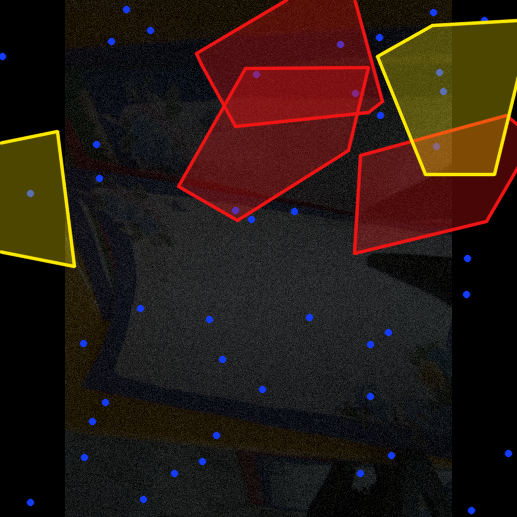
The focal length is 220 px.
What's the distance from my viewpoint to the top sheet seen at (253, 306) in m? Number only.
0.146
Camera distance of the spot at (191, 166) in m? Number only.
0.109
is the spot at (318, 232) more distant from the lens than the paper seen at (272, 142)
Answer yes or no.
Yes.
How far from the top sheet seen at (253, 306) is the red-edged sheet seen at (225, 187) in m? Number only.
0.078
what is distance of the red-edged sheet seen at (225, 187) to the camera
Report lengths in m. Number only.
0.113
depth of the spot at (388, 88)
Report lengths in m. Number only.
0.091
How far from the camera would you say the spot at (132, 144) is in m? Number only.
0.104
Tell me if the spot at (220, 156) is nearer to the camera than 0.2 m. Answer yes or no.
Yes.
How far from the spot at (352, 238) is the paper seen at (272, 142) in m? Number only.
0.066
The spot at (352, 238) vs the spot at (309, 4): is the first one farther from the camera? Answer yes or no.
Yes.
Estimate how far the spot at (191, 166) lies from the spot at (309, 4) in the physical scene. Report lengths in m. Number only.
0.080
